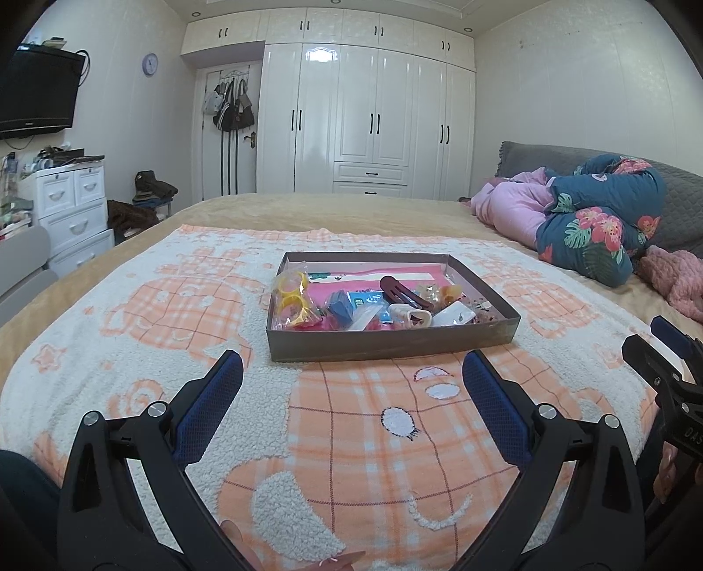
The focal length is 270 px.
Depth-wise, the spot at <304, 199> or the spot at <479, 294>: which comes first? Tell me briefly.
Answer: Should be the spot at <479, 294>.
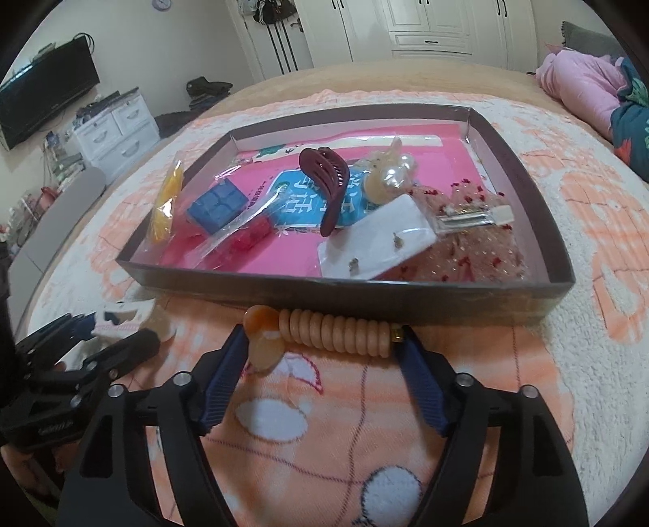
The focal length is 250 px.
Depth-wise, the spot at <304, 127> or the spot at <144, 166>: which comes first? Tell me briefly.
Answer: Should be the spot at <304, 127>.
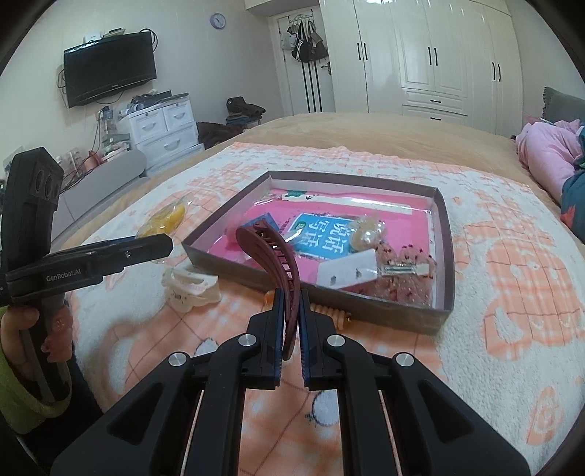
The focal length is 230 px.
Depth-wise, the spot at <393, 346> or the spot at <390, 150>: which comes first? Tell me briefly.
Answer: Should be the spot at <393, 346>.
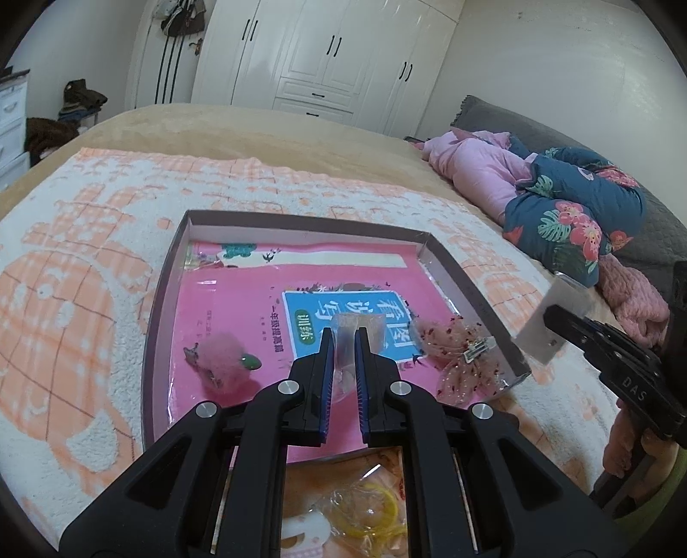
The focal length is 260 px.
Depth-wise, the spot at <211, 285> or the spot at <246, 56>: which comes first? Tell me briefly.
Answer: Should be the spot at <211, 285>.
